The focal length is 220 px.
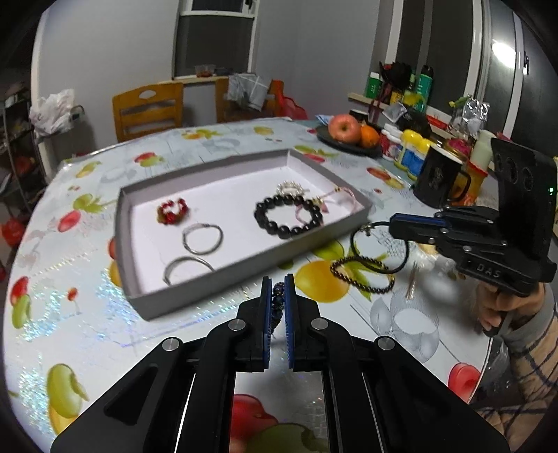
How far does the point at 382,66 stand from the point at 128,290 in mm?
1324

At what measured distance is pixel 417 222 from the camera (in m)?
0.154

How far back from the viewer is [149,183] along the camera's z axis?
26.1 cm

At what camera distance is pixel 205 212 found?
268 millimetres

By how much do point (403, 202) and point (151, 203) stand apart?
1.431 feet

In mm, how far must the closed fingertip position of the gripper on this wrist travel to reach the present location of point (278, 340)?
62

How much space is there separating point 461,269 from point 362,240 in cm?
15.2

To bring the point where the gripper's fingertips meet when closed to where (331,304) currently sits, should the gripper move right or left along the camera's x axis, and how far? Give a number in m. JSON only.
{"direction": "right", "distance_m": 0.050}

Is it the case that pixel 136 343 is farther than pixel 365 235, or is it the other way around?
pixel 365 235

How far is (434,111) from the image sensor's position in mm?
716

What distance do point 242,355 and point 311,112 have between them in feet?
5.049

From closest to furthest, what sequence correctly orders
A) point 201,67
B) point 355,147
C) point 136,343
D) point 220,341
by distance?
point 220,341
point 136,343
point 355,147
point 201,67

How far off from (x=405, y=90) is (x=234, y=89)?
3.038 ft

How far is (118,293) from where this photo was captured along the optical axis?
0.536ft

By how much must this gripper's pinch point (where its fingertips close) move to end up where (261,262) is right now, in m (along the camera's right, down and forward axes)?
(-0.016, -0.006, 0.063)

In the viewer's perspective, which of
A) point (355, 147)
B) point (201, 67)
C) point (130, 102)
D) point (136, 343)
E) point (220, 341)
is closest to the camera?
point (220, 341)

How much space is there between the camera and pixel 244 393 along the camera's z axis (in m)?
0.122

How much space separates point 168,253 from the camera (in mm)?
209

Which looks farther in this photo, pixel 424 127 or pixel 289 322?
pixel 424 127

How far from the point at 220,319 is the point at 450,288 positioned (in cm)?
28.1

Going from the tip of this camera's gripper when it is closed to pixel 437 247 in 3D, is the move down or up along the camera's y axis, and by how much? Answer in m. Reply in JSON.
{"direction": "up", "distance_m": 0.021}

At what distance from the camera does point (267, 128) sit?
603 mm

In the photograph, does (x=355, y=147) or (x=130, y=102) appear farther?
(x=130, y=102)

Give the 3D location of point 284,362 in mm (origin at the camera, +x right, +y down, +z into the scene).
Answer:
(4, 103, 145)

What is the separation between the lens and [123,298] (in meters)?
0.161

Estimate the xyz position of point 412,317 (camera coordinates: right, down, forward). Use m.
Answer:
(0.139, 0.091, 0.181)

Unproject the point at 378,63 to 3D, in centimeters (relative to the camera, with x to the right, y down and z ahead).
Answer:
(54.2, -91.3, 81.0)
